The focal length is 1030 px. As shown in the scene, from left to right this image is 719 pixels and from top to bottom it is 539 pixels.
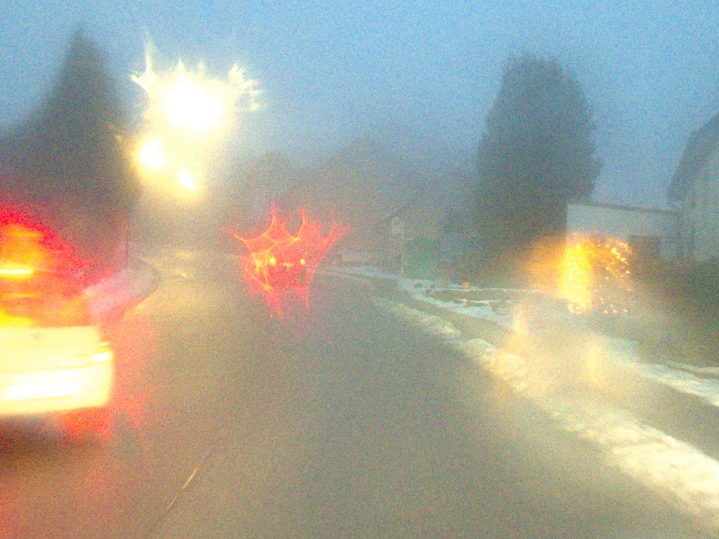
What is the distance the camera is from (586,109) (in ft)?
127

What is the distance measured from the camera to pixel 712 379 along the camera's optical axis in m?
12.5

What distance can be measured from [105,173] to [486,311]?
27.9 meters

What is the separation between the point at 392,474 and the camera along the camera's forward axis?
24.8 feet

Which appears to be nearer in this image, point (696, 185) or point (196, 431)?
point (196, 431)

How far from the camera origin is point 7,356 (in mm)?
7851

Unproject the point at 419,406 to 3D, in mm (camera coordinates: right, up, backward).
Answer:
(628, -1370, -10807)

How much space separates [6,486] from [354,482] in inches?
99.8

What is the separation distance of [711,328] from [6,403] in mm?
10671

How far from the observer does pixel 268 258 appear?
44.1 m

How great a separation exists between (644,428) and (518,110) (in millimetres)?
31673

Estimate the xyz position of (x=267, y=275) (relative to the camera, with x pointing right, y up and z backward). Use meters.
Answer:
(-3.88, -0.26, -44.09)

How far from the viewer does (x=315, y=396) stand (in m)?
11.5

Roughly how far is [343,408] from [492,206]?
96.6 feet

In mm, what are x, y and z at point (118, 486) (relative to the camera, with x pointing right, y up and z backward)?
(-1643, -1415, -7195)

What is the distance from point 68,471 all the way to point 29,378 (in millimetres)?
730

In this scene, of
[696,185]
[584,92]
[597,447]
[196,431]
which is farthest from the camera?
[584,92]

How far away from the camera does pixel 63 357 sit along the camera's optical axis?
319 inches

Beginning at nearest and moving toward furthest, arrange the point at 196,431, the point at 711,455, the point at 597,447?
the point at 711,455 → the point at 597,447 → the point at 196,431

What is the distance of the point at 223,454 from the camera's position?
323 inches

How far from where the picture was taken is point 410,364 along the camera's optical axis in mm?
15030

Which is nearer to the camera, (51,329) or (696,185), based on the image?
(51,329)

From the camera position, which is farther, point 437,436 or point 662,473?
point 437,436
